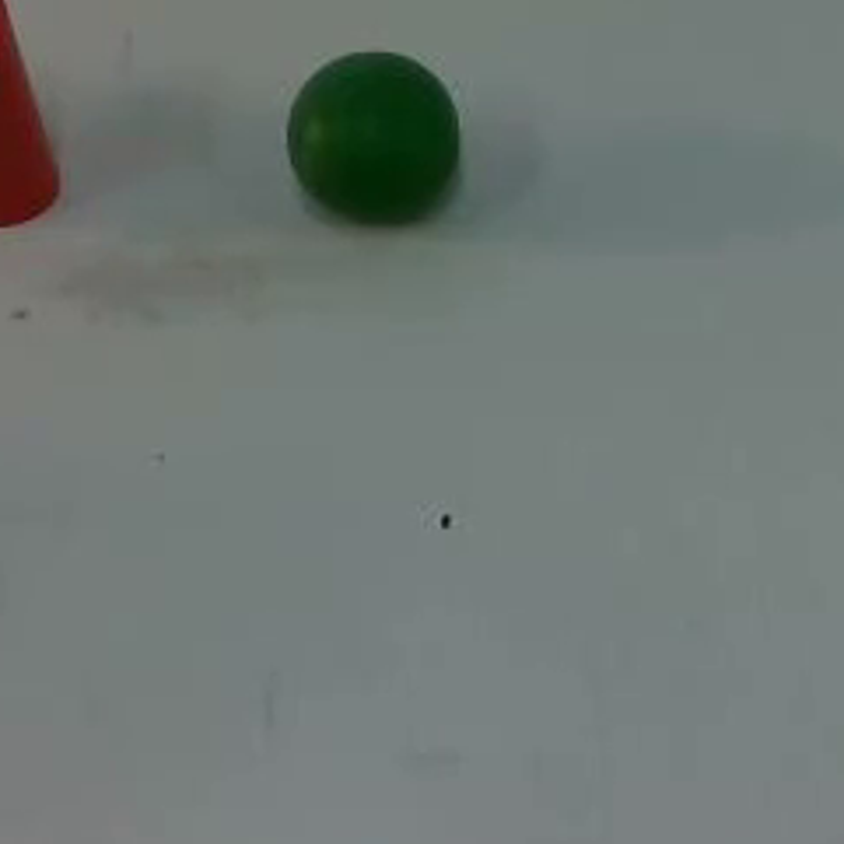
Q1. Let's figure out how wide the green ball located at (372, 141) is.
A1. ~1.7 inches

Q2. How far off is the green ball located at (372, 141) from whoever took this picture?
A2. ~21.0 inches

